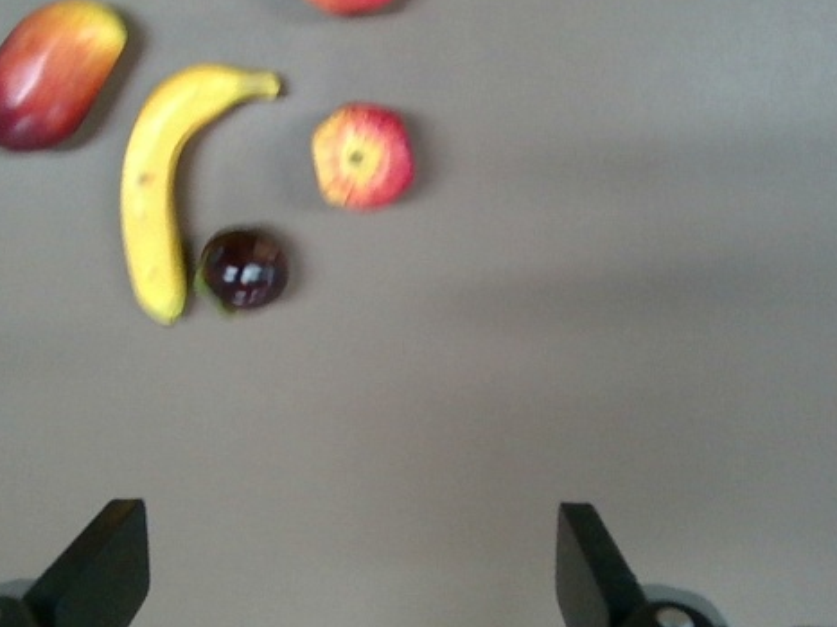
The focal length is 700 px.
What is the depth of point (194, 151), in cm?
50.3
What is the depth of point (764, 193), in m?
0.50
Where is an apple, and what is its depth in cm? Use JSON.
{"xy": [363, 155], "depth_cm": 43.8}
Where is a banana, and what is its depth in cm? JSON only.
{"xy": [162, 180], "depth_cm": 47.4}
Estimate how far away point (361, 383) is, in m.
0.54
